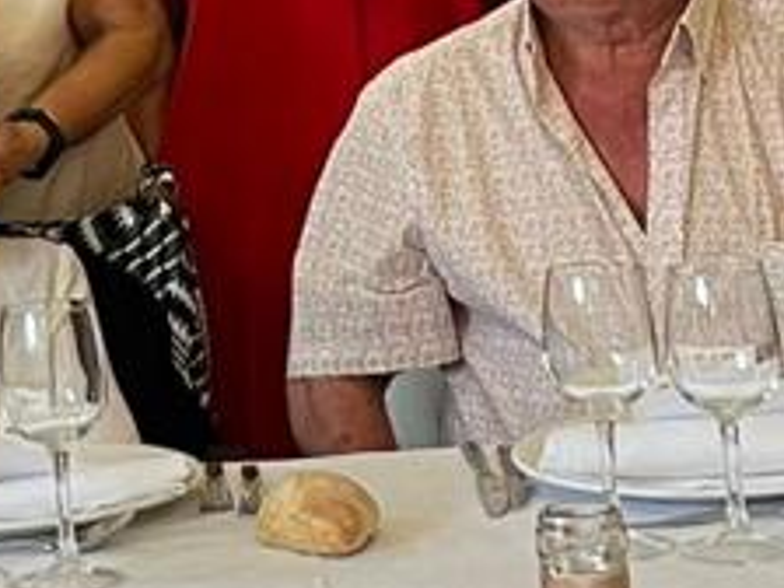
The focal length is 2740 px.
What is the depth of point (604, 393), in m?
1.915
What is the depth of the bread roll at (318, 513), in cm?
202.3
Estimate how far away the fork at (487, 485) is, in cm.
211.2
